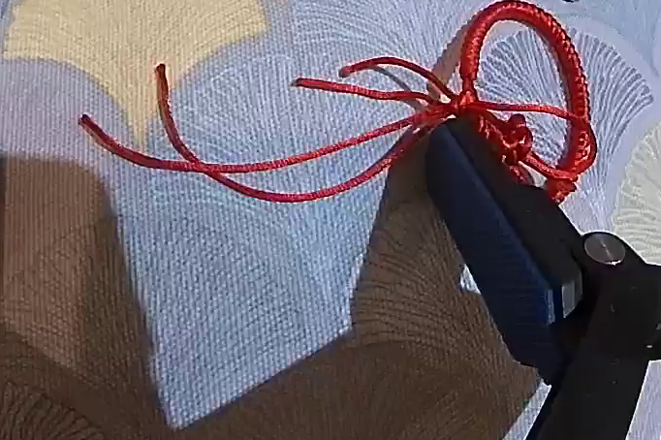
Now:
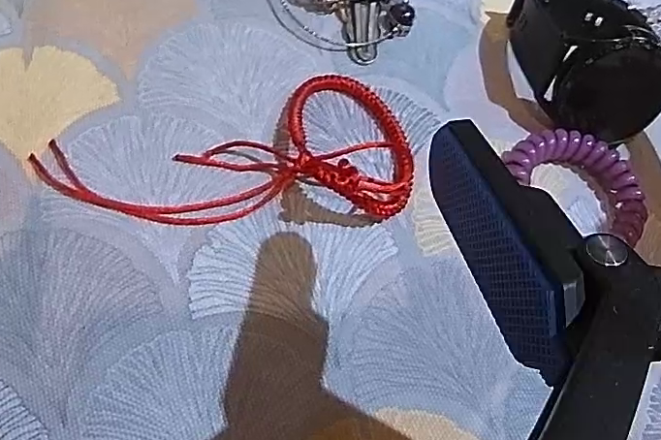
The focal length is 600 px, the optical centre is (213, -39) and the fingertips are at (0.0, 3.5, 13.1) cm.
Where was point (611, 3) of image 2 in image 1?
out of view
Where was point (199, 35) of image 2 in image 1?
out of view
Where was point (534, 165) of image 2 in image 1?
out of view
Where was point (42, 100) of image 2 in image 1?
[161, 23]
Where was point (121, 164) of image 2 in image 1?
[265, 124]
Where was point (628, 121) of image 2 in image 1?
out of view
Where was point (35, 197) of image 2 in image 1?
[144, 173]
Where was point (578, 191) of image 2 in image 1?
out of view
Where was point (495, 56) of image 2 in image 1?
out of view
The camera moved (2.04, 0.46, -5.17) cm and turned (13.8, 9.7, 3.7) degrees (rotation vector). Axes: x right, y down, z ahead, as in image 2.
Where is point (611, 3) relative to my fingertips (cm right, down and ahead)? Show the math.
Same point in image 1: out of view, so can't triangulate
Estimated depth ≈ 20.1 cm
Right of the camera ≈ 15.9 cm
Down from the camera ≈ 1.7 cm
Offset = (right, down, depth) - fingertips = (15.9, 1.7, 20.1) - (0.0, 3.5, 13.1) = (15.9, -1.8, 7.0) cm
Between the fingers? no
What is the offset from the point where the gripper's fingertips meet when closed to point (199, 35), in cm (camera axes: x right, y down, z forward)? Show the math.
Same point in image 1: out of view, so can't triangulate
Estimated depth ≈ 20.3 cm
Right of the camera = (x - centre x) * depth / focal length = (199 - 213) * 20.3 / 600 = -0.5 cm
Down from the camera = (y - centre y) * depth / focal length = (35 - (-39)) * 20.3 / 600 = 2.5 cm
Offset = (right, down, depth) - fingertips = (-0.5, 2.5, 20.3) - (0.0, 3.5, 13.1) = (-0.5, -1.0, 7.2) cm
Between the fingers? no
